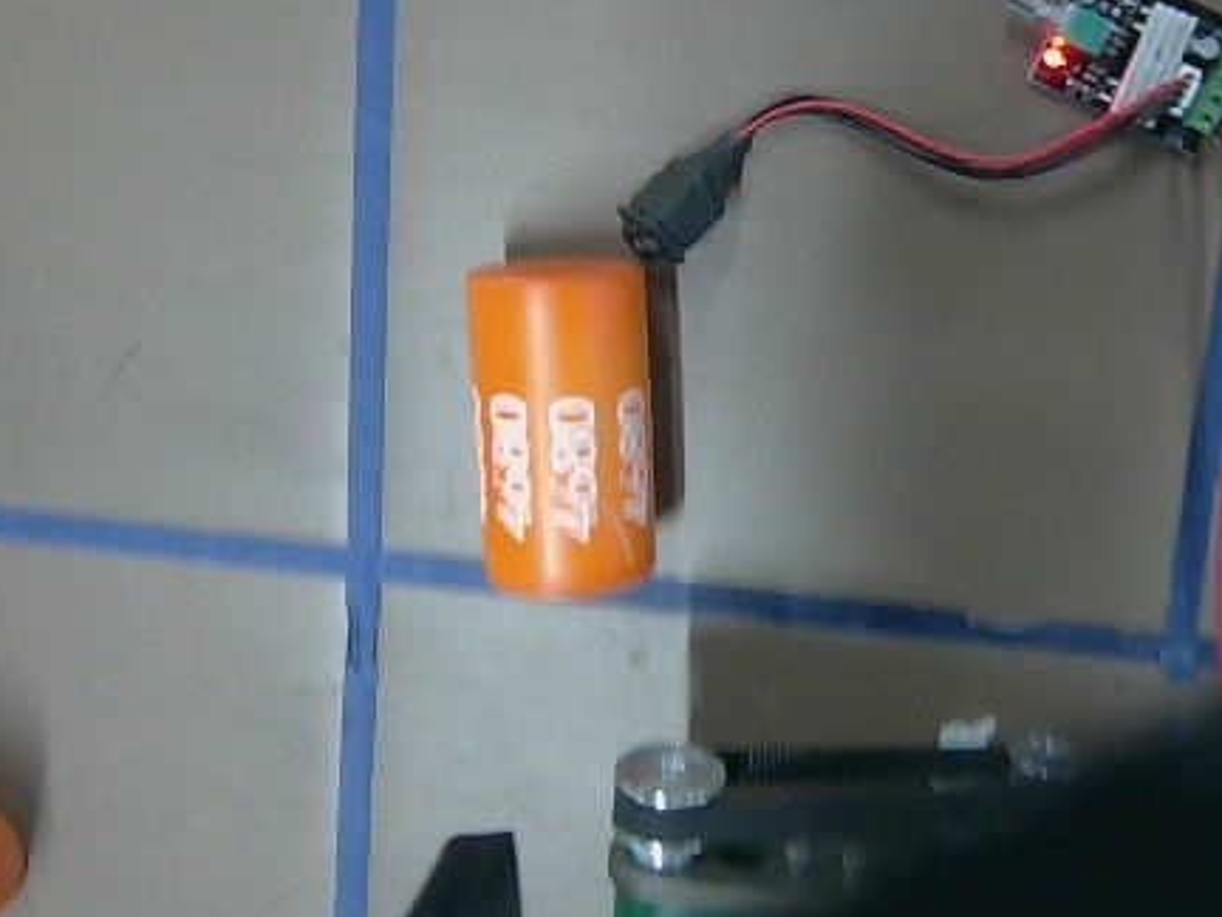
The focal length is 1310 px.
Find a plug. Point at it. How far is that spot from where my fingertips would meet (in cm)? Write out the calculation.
Where the fingertips would meet: at (907, 855), depth ≈ 16.0 cm
Plug: at (680, 202), depth ≈ 34.2 cm
Ahead = object depth − fingertip depth = 34.2 − 16.0 = 18.2 cm
Right of the fingertips ≈ -4.5 cm
Down from the fingertips ≈ -10.5 cm
Total distance = √(ahead² + right² + down²) = √(18.2² + (-4.5)² + (-10.5)²) = 21.5 cm
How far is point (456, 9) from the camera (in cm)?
35.4
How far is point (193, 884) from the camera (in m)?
0.404
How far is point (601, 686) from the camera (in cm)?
38.9
